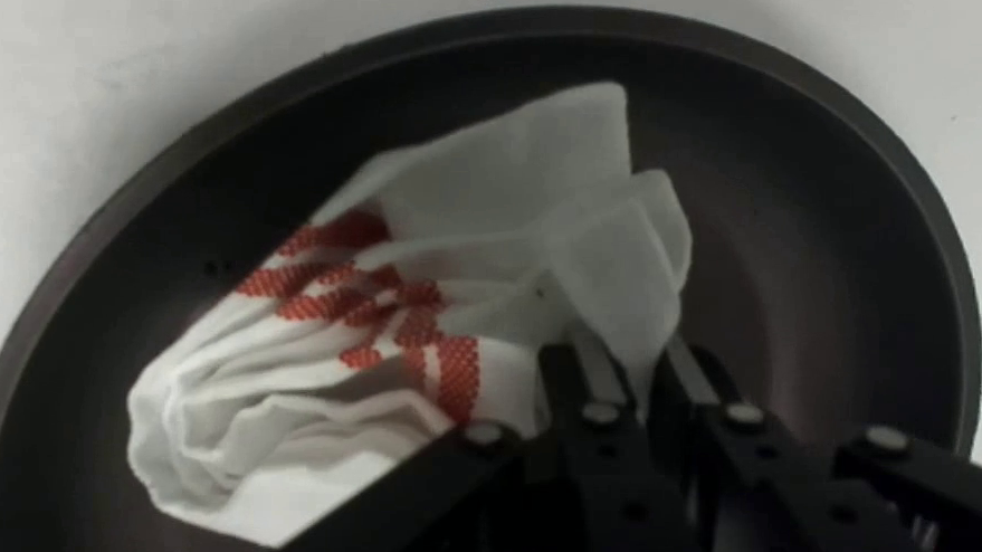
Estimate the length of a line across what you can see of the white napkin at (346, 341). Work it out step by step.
Real size ≈ 12.3 cm
Edges: (130, 430), (680, 206)
Apparent size = √((680 − 130)² + (430 − 206)²) = 594 px
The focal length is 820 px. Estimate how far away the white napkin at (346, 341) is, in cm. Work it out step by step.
Depth = focal length × real size ÷ apparent size = 820 × 12.3 ÷ 594 = 17.0 cm
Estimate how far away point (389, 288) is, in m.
0.168
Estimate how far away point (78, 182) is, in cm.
23.6
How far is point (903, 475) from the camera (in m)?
0.113
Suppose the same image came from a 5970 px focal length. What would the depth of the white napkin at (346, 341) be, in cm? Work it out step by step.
Depth = focal length × real size ÷ apparent size = 5970 × 12.3 ÷ 594 = 123.6 cm
